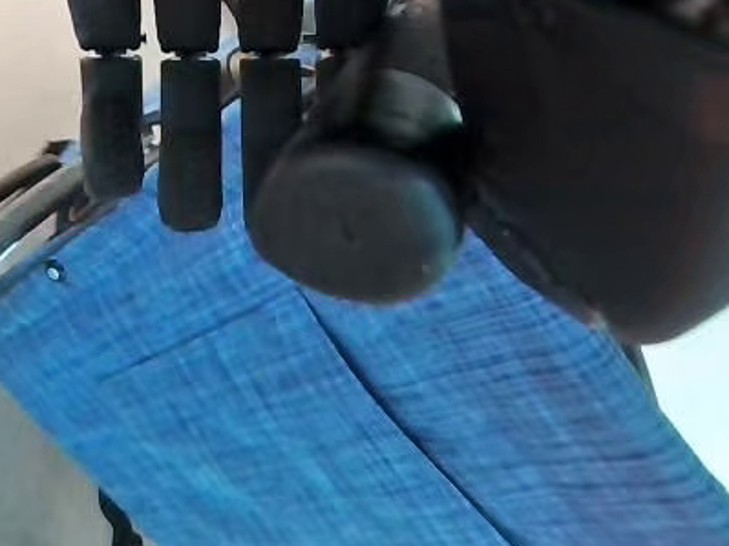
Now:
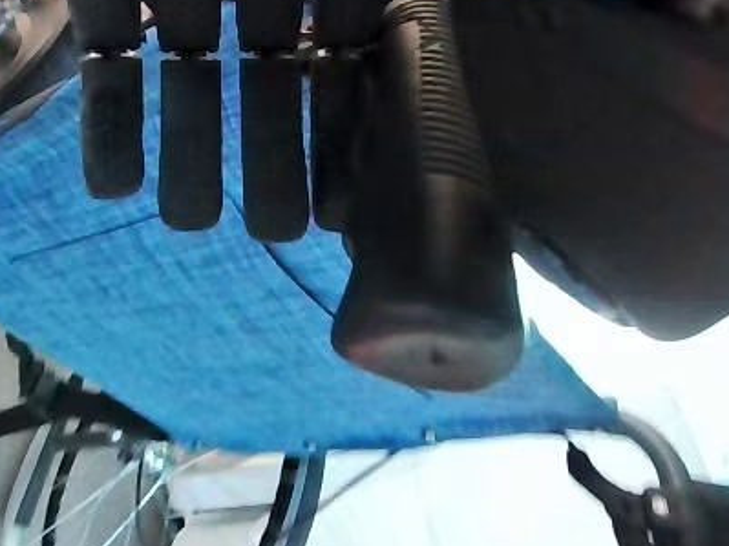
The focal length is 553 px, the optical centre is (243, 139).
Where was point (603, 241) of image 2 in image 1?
on the gripper
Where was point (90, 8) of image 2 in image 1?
on the gripper
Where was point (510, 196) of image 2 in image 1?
on the gripper
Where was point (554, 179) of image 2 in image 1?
on the gripper
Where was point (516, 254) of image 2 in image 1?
on the gripper
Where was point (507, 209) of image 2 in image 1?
on the gripper
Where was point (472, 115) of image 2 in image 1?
on the gripper
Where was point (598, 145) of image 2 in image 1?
on the gripper
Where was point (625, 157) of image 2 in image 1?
on the gripper
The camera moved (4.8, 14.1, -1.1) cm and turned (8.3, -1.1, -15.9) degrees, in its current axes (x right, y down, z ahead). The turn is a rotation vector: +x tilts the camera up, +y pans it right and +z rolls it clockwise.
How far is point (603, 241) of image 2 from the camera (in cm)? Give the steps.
Match in image 1: it moves with the camera, so can't triangulate
Estimated depth ≈ 6.7 cm
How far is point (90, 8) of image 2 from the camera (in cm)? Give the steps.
Match in image 1: it moves with the camera, so can't triangulate
Estimated depth ≈ 11.0 cm
